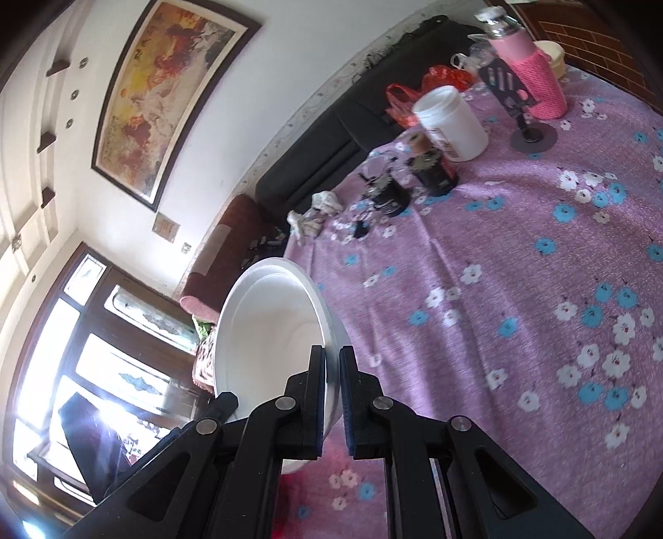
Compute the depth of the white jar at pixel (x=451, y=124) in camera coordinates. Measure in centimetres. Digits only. 27.7
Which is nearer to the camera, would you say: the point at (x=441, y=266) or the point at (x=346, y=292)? point at (x=441, y=266)
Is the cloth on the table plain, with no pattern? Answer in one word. No
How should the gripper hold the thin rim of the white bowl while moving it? Gently but firmly, keeping it steady
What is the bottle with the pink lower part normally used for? Holding drinks
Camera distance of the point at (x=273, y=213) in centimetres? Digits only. 167.7
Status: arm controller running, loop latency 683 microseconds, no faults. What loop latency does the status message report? 683 microseconds
